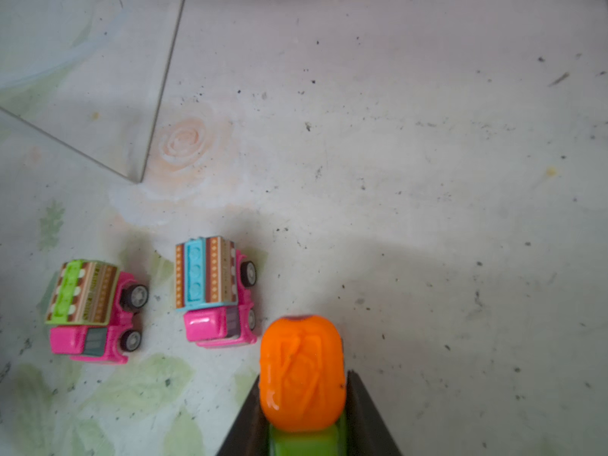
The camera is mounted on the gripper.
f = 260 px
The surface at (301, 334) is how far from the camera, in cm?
roughly 7.4 centimeters
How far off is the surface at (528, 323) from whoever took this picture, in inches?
roughly 4.3 inches
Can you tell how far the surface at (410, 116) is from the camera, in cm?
roughly 14.7 centimeters
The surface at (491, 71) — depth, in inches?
roughly 5.6 inches
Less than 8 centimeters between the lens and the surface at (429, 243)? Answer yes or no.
no
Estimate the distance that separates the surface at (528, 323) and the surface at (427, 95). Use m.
roughly 0.120 meters
